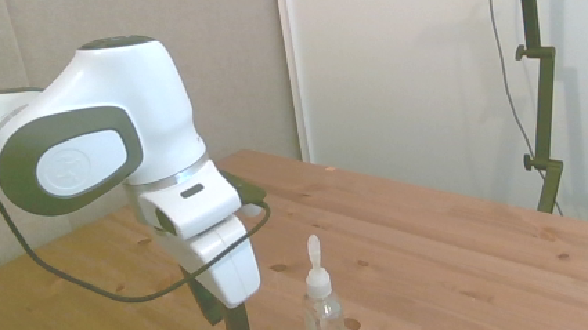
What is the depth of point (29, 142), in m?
0.423
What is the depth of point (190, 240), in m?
0.484
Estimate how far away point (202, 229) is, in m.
0.484
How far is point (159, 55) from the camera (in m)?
0.498
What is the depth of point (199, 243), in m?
0.481
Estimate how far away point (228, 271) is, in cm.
49.0
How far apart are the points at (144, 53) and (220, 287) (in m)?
0.222
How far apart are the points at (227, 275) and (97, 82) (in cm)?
20.6
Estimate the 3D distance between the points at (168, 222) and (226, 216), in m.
0.052
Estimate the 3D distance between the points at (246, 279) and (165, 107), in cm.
17.6
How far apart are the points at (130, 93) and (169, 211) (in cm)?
11.1
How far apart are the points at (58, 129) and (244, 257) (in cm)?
19.6
